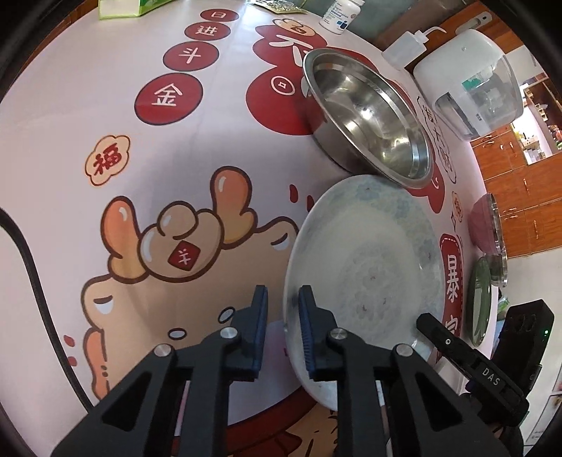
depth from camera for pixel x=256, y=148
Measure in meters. 0.147 metres
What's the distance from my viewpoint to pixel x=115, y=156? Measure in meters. 0.105 metres
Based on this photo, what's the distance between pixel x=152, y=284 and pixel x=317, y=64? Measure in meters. 0.204 metres
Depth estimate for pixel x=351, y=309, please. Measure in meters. 0.146 metres
